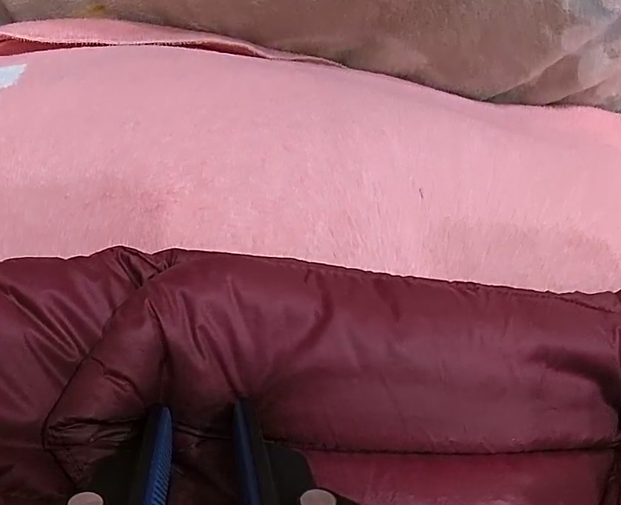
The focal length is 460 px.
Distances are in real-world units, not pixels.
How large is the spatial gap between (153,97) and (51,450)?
168mm

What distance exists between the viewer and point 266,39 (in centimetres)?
27.3

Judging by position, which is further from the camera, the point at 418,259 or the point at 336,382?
the point at 418,259

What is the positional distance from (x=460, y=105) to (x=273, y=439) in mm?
249

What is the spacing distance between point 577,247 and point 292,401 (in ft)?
0.520

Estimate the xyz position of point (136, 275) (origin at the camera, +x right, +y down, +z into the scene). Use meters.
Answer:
(-0.050, 0.006, 0.124)

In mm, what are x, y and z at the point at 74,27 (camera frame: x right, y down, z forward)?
(-139, -149, 236)

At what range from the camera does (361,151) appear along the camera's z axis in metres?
0.198

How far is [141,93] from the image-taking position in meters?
0.203

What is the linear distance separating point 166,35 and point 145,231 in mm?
173

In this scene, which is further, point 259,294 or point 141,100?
point 141,100

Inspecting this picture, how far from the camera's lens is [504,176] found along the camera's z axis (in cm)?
21.3

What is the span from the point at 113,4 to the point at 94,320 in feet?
0.741

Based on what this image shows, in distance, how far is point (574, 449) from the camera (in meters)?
0.125

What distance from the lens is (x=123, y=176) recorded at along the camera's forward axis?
16.2 centimetres

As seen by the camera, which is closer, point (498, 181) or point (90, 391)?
point (90, 391)

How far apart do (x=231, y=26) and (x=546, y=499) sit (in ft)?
0.940

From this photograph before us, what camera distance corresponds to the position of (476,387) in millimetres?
120

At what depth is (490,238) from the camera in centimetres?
18.0

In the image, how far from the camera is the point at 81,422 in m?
0.096

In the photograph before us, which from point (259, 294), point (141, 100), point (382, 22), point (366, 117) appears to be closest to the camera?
point (259, 294)

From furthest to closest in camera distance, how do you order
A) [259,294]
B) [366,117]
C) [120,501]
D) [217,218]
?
[366,117] > [217,218] > [259,294] > [120,501]

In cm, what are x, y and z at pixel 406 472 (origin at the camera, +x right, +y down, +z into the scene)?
(2.7, 5.5, 10.7)
